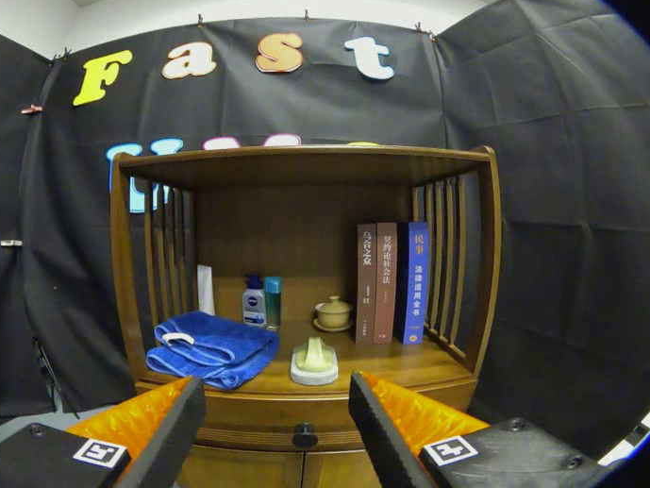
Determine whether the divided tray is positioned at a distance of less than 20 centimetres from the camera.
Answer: not in this picture
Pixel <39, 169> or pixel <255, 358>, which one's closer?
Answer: pixel <255, 358>
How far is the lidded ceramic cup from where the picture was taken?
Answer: approximately 63.8 centimetres
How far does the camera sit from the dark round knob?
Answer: approximately 33.9 centimetres
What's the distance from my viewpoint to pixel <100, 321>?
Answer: approximately 95.5 centimetres
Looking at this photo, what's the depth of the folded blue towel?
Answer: approximately 42.7 centimetres
